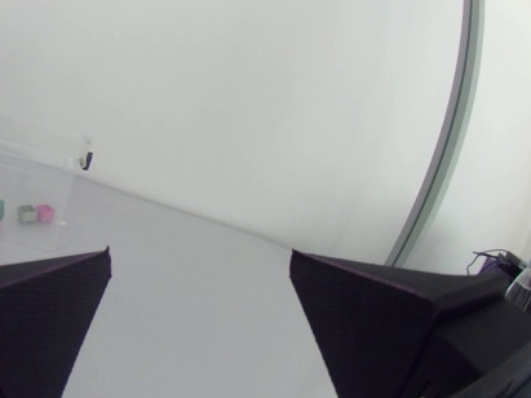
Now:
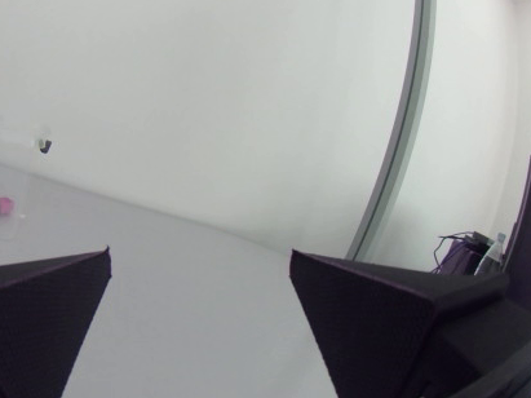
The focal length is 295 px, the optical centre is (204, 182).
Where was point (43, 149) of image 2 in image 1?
[84, 167]
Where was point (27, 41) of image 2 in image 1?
[68, 42]
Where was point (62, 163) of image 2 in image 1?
[106, 167]
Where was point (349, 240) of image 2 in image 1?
[387, 252]
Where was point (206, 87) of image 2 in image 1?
[250, 93]
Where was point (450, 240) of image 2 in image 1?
[483, 258]
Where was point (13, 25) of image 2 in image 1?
[52, 25]
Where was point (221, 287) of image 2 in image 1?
[255, 301]
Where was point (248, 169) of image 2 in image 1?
[291, 178]
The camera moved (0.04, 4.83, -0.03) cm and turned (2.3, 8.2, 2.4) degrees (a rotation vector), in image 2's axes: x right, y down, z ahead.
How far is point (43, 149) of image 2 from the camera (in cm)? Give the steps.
Same point in image 1: (84, 167)
Lens distortion: too large to triangulate
Estimated depth ≈ 39.3 cm
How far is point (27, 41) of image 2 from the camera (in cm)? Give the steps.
Same point in image 1: (68, 42)
Lens distortion: too large to triangulate
Estimated depth ≈ 65.2 cm
